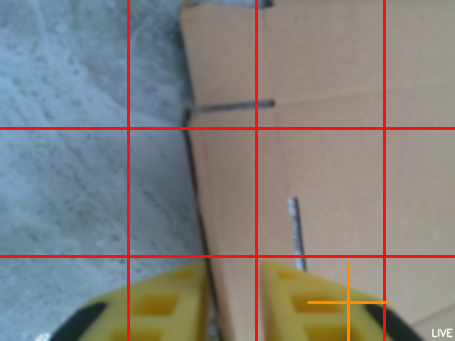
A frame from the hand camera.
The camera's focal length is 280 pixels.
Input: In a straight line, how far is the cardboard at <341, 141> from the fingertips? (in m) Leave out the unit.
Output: 0.121
